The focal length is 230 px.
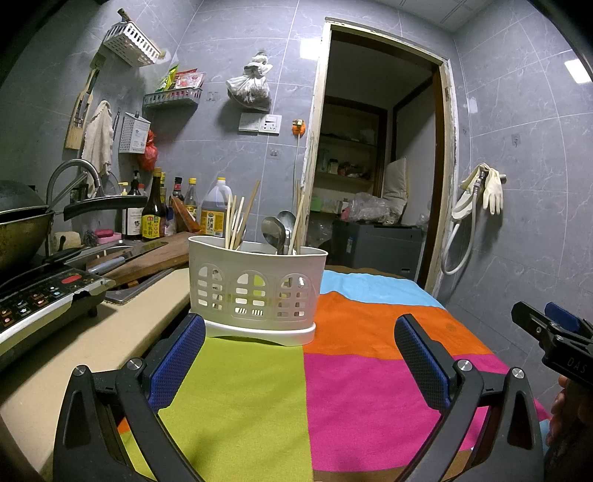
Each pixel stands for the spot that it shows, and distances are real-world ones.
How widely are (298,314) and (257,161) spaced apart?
2.427 ft

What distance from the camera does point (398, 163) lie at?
66.43 inches

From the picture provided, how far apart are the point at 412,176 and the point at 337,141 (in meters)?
0.89

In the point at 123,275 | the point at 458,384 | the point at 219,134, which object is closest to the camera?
the point at 458,384

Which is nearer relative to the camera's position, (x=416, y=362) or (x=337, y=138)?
(x=416, y=362)

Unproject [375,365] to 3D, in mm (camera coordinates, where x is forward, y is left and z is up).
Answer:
(259, -102, -150)

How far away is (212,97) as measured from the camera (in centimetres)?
78.9

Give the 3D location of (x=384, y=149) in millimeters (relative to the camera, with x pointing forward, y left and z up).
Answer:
(2007, -864, 1010)

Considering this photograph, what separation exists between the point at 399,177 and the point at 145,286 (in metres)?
1.86

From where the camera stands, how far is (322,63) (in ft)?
2.57

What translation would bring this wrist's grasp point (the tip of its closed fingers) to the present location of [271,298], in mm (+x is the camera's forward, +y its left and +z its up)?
(147, 32, -25)

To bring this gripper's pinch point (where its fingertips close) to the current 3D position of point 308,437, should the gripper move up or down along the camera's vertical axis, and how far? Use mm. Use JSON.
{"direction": "down", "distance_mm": 125}

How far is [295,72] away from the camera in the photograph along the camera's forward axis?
2.581ft

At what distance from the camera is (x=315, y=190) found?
220.0 centimetres

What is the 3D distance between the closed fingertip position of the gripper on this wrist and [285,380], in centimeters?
14.0

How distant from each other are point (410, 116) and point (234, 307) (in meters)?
2.07

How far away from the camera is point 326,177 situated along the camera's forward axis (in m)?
2.17

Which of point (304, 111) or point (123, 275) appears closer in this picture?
point (123, 275)

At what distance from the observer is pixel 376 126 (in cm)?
202.4

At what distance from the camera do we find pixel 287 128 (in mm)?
842

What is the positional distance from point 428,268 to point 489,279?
36.0cm

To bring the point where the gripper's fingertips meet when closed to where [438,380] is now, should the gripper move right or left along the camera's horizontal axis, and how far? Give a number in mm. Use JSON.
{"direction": "right", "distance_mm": 51}

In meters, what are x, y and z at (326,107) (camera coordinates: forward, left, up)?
(2.006, -0.297, 1.472)

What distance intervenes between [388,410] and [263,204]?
32.91 inches

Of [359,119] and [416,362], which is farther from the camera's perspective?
[359,119]

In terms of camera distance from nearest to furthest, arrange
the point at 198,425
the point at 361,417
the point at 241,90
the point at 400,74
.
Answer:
1. the point at 198,425
2. the point at 361,417
3. the point at 241,90
4. the point at 400,74

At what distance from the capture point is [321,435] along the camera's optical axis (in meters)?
0.15
